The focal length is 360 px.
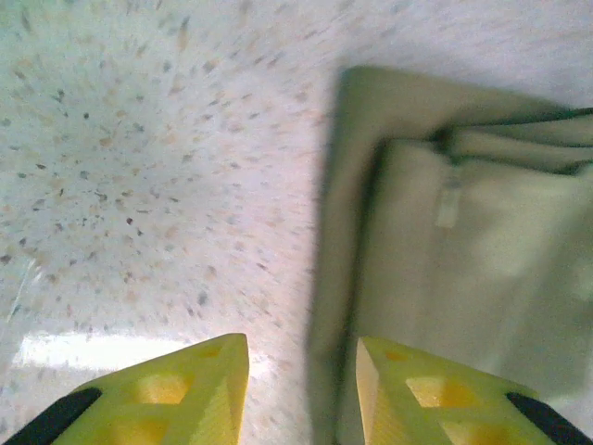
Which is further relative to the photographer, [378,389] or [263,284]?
[263,284]

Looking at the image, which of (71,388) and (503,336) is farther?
(503,336)

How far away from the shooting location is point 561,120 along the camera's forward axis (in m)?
0.173

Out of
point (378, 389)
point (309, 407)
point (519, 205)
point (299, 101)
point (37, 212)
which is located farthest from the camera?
point (309, 407)

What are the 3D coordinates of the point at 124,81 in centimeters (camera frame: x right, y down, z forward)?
(-5.3, -4.3, 11.0)

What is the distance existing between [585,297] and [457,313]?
12.6 centimetres

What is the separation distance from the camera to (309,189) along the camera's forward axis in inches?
5.87

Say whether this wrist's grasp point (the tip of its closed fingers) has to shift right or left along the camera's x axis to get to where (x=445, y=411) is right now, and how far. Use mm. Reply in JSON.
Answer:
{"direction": "right", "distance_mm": 23}

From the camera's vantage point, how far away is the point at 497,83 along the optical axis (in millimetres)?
180

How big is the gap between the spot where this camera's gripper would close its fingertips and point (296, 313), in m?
0.072

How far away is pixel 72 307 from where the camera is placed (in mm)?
121

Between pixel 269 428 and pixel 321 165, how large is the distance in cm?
13.1

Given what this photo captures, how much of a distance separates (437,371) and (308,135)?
9.8 cm

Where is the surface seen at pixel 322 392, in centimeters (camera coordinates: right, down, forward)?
(1.3, 8.5, 17.8)

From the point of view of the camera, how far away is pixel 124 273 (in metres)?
0.126

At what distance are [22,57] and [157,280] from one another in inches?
3.09

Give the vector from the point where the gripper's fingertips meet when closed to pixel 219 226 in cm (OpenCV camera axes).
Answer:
(-3.0, -3.2, 4.3)

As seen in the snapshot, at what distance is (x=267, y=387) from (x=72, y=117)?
13.7cm

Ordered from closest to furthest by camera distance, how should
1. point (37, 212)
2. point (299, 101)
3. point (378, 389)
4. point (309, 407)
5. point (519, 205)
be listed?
point (378, 389) < point (37, 212) < point (299, 101) < point (519, 205) < point (309, 407)

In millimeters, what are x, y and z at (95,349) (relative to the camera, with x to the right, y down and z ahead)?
(-72, 46, 129)

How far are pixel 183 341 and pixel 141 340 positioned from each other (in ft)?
0.053

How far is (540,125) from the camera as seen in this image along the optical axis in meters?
0.169

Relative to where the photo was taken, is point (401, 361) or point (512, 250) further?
point (512, 250)

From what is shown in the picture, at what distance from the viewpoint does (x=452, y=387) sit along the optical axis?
6.9 centimetres

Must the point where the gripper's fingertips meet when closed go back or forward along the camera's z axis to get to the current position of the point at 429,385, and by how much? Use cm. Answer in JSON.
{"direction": "back", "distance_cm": 2.3}

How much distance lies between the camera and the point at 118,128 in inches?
4.43

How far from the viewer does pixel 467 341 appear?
0.173 metres
